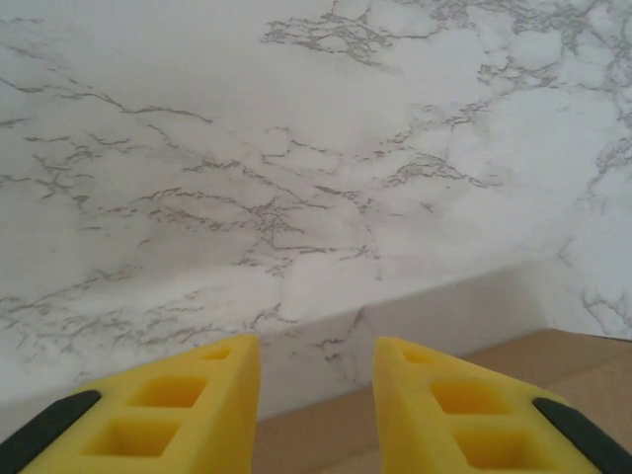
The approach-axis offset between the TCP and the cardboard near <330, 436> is 1.5 centimeters.
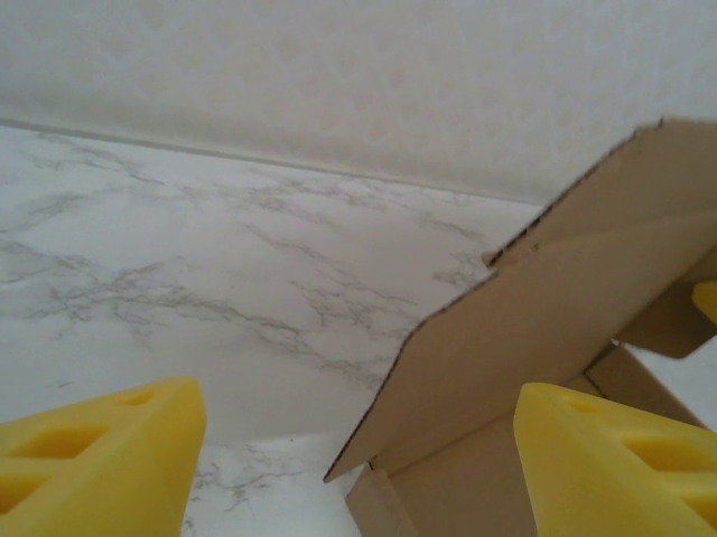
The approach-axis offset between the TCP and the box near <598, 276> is 8.9 centimeters.
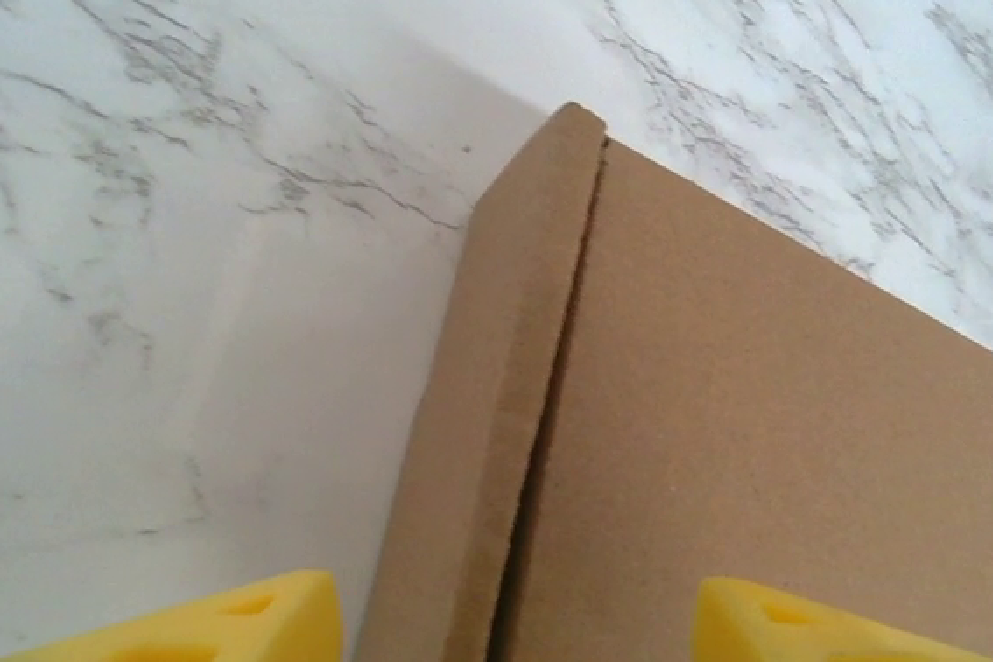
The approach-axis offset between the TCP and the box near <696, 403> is 4.2 centimeters.
